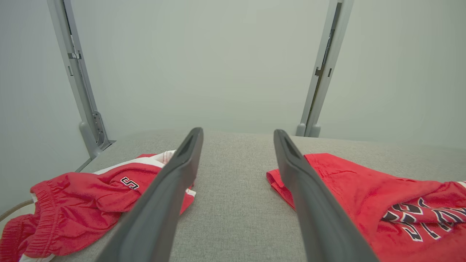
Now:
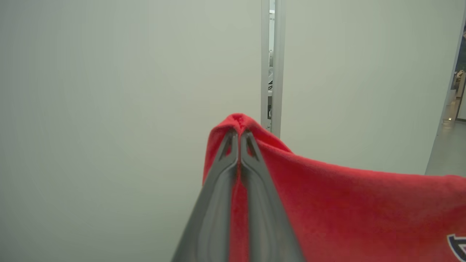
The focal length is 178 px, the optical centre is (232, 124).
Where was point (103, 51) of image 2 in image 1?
out of view
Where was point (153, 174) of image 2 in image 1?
[211, 61]
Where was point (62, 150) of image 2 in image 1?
[143, 27]
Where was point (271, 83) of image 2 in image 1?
out of view
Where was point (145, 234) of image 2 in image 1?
[198, 117]
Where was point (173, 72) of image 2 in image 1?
out of view
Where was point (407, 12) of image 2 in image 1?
out of view
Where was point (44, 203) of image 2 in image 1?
[127, 73]
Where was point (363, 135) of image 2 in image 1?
[430, 57]
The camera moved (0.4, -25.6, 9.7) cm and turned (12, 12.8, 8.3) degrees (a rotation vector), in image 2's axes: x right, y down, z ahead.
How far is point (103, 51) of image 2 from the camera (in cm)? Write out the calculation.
Same point in image 1: out of view, so can't triangulate
Depth by eye ≈ 50.4 cm
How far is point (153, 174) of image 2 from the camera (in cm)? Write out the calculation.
Same point in image 1: (211, 61)
Lens distortion: small
Corrected for the turn = (211, 61) rotated by (-12, -12.8, -8.3) degrees = (165, 105)
Shift in y = 105 − 174 = -69 px
Pixels from centre = 105 − 124 = -19 px
Depth = (focal length × move down − pixels from centre × move ahead) / shift = (178 × (-25.6) − (-19) × 9.7) / (-69) = (-4556.8 − (-184.3)) / (-69) = -4372.5 / (-69) = 63.4 cm
